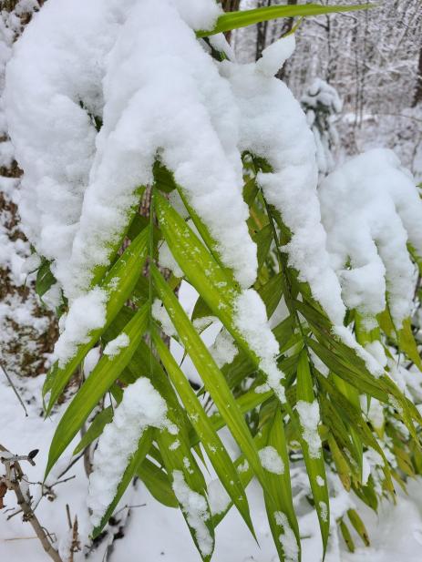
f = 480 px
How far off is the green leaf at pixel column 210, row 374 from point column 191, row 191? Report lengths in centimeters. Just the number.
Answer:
22.4
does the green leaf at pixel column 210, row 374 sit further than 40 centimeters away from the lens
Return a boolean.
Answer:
true
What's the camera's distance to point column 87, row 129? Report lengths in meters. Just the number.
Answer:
0.720
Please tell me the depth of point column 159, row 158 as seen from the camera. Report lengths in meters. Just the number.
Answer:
0.607
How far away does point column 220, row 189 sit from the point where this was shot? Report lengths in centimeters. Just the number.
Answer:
58.7
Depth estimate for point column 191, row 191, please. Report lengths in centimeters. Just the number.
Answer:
58.9
